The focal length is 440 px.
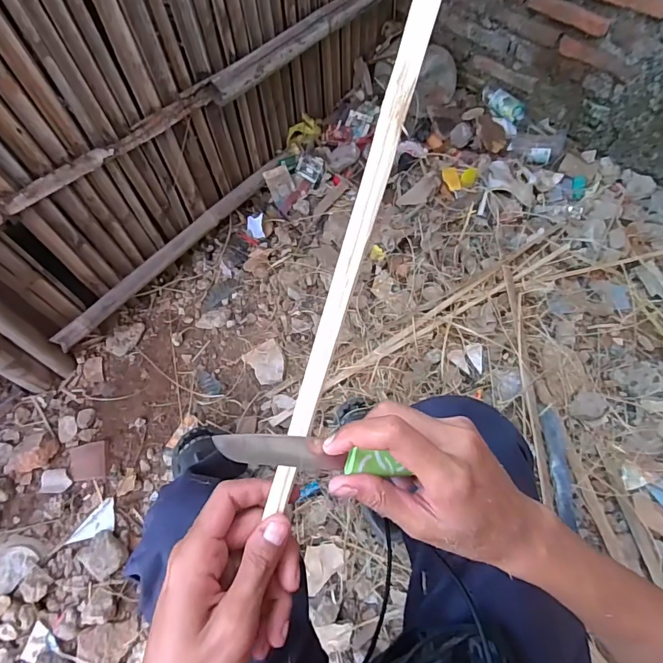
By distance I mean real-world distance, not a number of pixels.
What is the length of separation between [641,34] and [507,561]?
4.449 feet

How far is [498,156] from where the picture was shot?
1.368 m

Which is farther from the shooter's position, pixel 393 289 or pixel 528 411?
pixel 393 289

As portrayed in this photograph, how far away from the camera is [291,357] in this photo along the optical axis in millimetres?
1098

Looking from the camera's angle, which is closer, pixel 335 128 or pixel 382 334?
pixel 382 334

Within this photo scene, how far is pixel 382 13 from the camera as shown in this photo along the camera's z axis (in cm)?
142.7

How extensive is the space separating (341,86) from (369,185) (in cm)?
139.3

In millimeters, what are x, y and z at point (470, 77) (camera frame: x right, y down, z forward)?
(457, -837, 1480)

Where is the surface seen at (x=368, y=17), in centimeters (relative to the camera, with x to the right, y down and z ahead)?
(11.2, -96.3, 137.2)

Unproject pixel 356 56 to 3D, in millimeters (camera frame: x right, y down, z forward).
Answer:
(77, -876, 1422)

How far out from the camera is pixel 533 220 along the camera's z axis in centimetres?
124.8

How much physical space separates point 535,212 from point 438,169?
0.997 feet

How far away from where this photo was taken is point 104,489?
97.3cm

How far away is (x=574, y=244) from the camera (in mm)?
1204

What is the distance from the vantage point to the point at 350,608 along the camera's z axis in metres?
0.850

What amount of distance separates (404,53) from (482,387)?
90.4 centimetres

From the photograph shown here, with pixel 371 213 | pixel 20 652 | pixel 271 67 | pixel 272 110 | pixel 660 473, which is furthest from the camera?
pixel 272 110

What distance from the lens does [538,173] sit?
4.352 ft

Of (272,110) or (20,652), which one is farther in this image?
(272,110)

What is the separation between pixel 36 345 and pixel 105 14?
27.83 inches

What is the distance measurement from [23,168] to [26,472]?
26.22 inches

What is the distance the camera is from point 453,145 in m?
1.385

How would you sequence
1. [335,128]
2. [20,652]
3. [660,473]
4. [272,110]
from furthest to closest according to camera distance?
1. [335,128]
2. [272,110]
3. [660,473]
4. [20,652]
